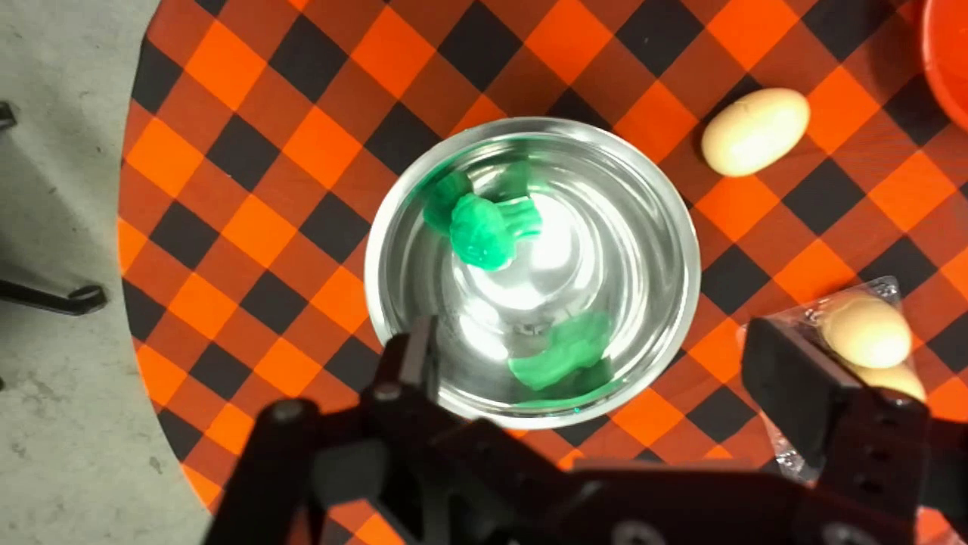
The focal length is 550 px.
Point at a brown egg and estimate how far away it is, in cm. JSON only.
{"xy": [865, 331], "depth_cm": 37.4}
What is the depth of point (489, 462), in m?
0.09
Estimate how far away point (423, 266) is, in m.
0.39
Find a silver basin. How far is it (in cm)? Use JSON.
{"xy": [609, 260], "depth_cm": 39.0}
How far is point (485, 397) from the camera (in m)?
0.37
